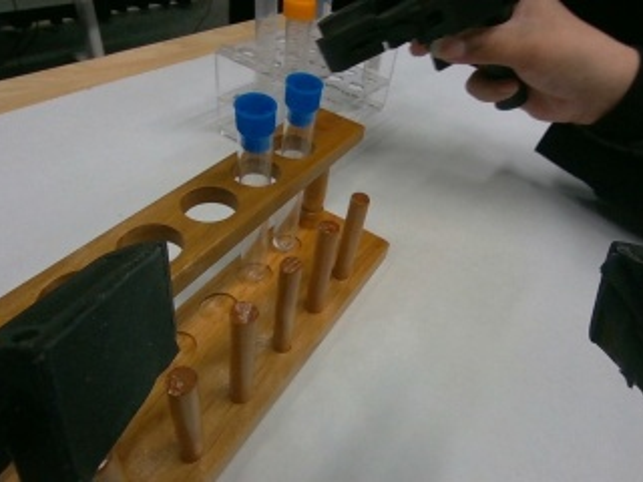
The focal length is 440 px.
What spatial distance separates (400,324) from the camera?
25.2cm

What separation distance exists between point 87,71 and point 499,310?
0.470 metres

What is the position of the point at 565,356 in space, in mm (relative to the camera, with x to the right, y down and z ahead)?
(143, 68, 247)

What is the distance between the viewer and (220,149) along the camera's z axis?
361 mm

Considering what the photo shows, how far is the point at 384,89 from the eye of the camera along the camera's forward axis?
441 millimetres

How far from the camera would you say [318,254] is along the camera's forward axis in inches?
8.02

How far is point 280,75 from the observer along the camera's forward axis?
31.1 centimetres

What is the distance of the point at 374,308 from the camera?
0.259 metres

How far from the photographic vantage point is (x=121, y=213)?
29.3 cm

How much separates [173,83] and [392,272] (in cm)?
29.9

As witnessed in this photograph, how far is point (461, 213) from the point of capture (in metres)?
0.337

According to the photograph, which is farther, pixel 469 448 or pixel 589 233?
pixel 589 233

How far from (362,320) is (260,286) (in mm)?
62

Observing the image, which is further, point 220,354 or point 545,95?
point 545,95

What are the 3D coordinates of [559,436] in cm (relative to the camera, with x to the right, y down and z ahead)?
(11.9, 9.8, 21.1)

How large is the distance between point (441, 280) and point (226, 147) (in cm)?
20.4

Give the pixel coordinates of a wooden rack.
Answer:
[248, 292]

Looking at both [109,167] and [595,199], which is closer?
[109,167]
